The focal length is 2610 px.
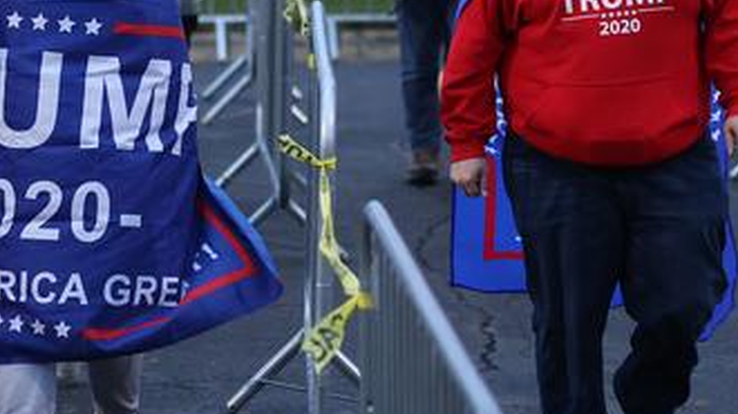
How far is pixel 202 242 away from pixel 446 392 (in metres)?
2.32

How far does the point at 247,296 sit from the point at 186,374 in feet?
6.28

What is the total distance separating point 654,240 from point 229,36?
338 inches

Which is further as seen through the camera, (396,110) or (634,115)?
(396,110)

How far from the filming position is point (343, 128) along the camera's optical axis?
12.6 metres

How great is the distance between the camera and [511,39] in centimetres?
644

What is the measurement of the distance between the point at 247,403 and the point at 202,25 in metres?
7.30

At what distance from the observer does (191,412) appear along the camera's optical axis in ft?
25.4

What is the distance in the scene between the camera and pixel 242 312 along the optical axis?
20.6ft

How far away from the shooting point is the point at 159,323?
619 centimetres

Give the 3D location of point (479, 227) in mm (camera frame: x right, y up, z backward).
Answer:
(301, -55, -7101)

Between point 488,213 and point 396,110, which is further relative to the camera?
point 396,110

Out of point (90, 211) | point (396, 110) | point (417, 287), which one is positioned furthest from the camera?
point (396, 110)

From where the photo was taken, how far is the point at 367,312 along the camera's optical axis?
4.88m

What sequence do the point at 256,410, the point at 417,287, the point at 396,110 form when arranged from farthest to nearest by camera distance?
the point at 396,110 > the point at 256,410 > the point at 417,287

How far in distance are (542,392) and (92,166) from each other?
138 centimetres

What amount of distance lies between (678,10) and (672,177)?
420 mm

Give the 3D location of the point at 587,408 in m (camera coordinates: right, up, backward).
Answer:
(0.55, -0.51, -6.63)

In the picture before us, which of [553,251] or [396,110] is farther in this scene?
[396,110]

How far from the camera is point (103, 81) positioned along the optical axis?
6.13m

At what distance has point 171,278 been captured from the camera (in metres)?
6.20

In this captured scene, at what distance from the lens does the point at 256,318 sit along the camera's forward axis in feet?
29.2

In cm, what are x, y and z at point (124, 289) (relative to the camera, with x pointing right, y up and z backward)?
(-58, -19, -614)
